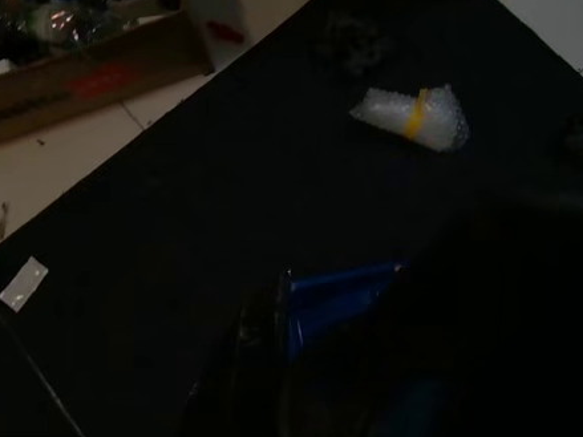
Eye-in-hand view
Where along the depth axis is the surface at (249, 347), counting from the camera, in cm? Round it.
8 centimeters.

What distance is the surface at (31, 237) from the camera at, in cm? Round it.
74 centimeters.

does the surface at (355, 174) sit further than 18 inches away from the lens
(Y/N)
Y.

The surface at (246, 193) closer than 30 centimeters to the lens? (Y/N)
N.

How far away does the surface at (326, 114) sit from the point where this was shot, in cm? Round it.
74 centimeters.

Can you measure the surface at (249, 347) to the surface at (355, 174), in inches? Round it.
25 inches.

